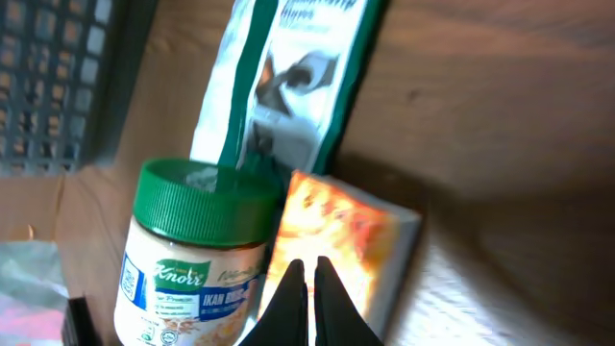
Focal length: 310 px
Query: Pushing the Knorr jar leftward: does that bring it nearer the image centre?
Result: no
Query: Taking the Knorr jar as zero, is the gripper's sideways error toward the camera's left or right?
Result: right
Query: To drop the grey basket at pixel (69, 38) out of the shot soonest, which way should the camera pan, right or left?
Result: right
